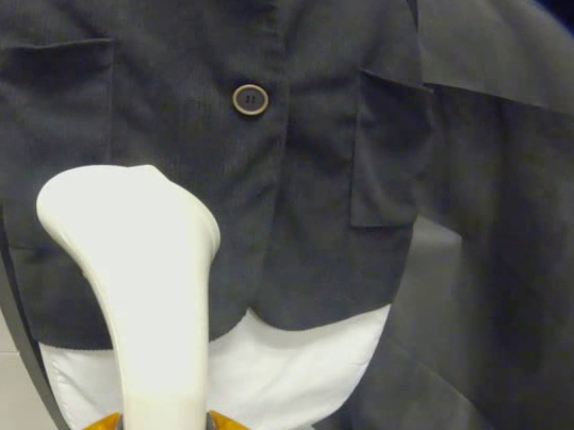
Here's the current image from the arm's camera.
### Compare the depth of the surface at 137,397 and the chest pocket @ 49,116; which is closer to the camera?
surface at 137,397

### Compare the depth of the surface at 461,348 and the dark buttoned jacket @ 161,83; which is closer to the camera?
dark buttoned jacket @ 161,83

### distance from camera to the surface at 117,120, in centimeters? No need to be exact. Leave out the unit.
20

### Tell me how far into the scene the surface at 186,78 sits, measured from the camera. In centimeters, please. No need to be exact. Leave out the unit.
22

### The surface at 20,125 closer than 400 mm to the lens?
yep

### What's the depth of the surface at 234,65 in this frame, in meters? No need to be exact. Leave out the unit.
0.23

